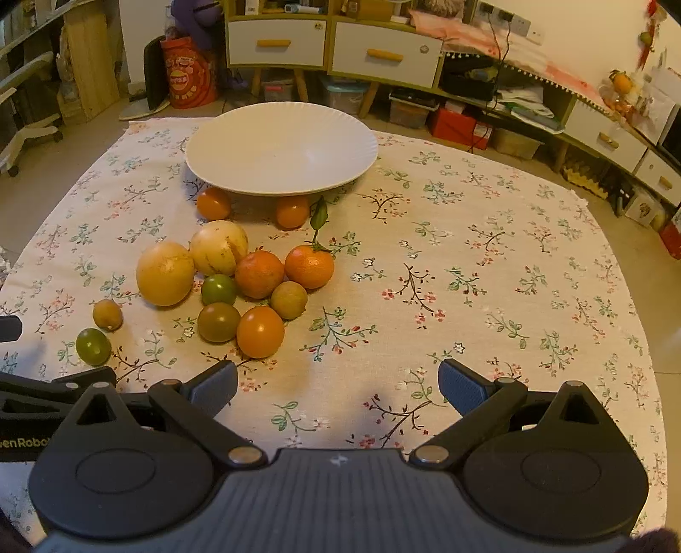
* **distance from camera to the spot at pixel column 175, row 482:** 43 millimeters
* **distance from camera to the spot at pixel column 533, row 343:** 233 millimeters
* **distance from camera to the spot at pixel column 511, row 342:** 232 millimeters
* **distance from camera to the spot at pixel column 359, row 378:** 208 millimeters
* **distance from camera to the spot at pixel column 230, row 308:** 214 millimeters
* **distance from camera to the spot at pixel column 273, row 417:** 192 millimeters
